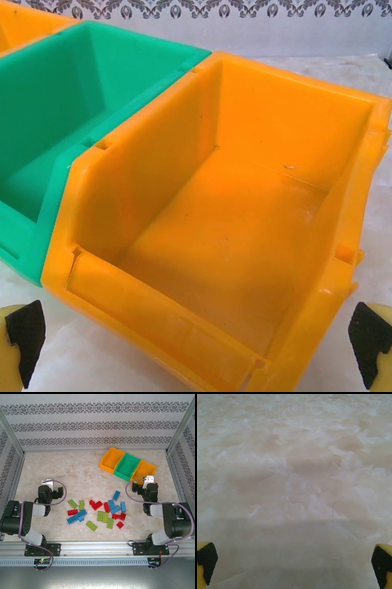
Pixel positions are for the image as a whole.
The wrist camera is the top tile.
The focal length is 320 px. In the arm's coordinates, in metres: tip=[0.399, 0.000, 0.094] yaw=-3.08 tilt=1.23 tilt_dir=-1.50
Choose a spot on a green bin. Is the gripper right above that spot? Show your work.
Green bin: pixel (31, 139)
Going straight down, the gripper lands at: (197, 363)
Gap right in the picture ≈ -0.128 m
Gap up in the picture ≈ 0.168 m
Picture right, in the arm's axes = (cos(yaw), sin(yaw)) = (cos(-3.08), sin(-3.08)) = (-0.998, -0.062)
Picture up, in the arm's axes = (-sin(yaw), cos(yaw)) = (0.062, -0.998)
Move = gap right · picture right + gap up · picture up = -0.128 · (-0.998, -0.062) + 0.168 · (0.062, -0.998) = (0.138, -0.160) m
Goal = tip + move = (0.399, 0.000) + (0.138, -0.160) = (0.537, -0.160) m
Distance to move = √(0.138² + (-0.160)²) = 0.211 m
Lined up (within 0.02 m)? 0.211 ≥ 0.02, so no
